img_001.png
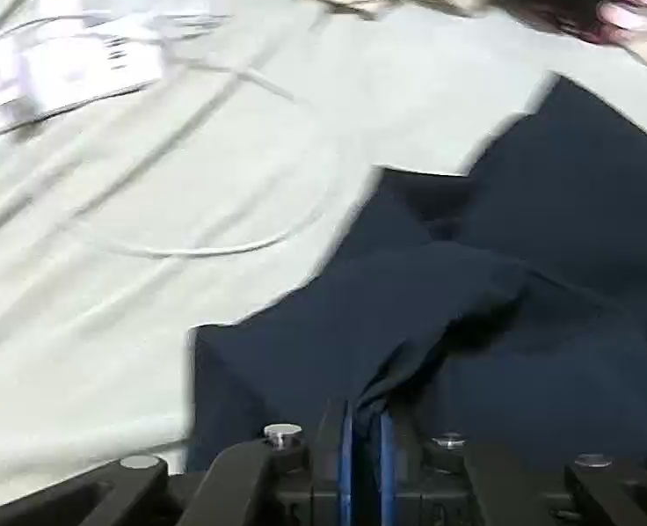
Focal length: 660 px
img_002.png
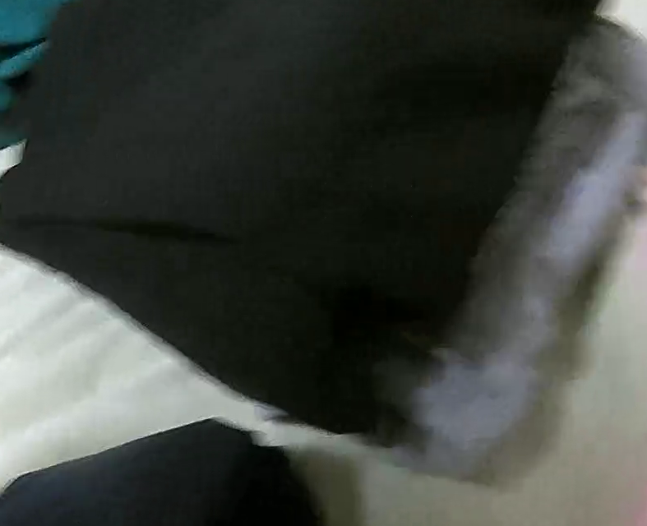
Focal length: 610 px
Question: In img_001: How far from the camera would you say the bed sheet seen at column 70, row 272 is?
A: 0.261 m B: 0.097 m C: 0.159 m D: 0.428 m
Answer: D: 0.428 m

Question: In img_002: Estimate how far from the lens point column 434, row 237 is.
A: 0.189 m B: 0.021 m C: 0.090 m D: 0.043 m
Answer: A: 0.189 m

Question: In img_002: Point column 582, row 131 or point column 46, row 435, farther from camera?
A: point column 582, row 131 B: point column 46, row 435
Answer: B: point column 46, row 435

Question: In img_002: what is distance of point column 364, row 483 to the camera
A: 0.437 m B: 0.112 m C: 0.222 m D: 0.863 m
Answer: C: 0.222 m

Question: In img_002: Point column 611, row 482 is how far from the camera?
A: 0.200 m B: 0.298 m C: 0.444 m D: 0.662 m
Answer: A: 0.200 m

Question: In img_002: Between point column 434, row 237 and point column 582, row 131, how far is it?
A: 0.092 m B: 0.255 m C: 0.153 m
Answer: A: 0.092 m

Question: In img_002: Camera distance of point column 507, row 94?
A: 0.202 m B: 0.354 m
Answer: A: 0.202 m

